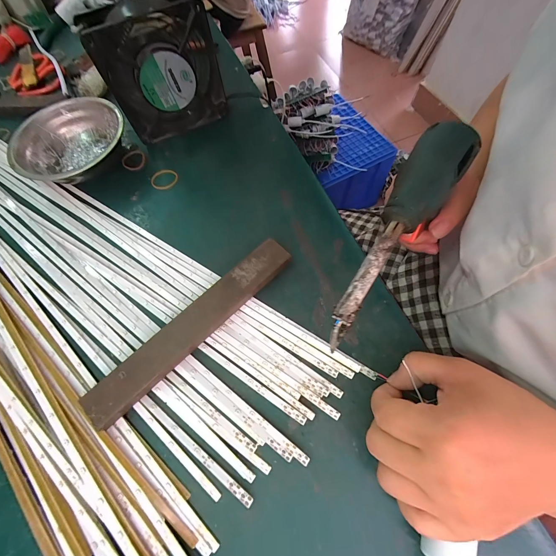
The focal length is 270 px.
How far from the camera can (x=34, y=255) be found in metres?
0.281

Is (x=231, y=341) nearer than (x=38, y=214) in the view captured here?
Yes

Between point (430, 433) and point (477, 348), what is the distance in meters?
0.107

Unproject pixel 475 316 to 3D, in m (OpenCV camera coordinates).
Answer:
(0.160, 0.031, 0.218)

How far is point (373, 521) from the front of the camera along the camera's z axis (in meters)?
0.189

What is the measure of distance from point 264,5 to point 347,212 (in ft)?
7.005

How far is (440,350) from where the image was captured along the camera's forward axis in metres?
0.294

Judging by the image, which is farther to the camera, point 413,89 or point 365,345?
point 413,89

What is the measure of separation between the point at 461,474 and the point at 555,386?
10.3 cm

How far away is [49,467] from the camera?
19.9cm

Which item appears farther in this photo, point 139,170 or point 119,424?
point 139,170

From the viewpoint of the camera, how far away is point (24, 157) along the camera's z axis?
0.985ft

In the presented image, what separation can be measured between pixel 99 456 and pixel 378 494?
20.8cm

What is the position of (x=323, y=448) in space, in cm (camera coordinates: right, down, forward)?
(3.5, 13.0, 20.8)

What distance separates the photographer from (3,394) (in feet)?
0.714

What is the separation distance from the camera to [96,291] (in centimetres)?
26.2

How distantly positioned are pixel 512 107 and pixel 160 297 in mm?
360

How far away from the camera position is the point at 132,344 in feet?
0.792

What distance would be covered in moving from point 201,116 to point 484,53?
4.557 ft

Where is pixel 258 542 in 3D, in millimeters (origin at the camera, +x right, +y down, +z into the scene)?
(-13, 179, 185)

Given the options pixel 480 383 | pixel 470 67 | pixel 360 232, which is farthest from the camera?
pixel 470 67

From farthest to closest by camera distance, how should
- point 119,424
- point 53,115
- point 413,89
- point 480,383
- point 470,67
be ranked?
point 413,89, point 470,67, point 53,115, point 119,424, point 480,383

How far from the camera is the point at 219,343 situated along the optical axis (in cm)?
23.9
